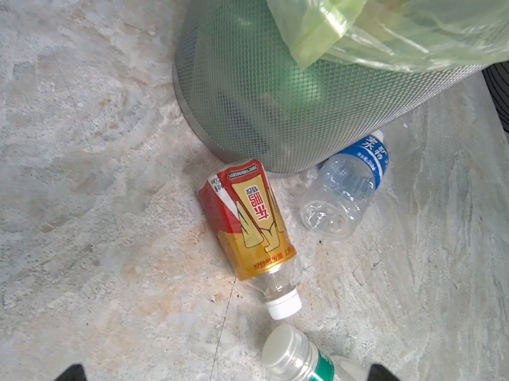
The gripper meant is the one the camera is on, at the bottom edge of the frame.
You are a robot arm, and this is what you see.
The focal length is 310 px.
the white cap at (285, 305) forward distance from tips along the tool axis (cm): 13.8
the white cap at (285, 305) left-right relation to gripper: right
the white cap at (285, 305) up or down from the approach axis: down
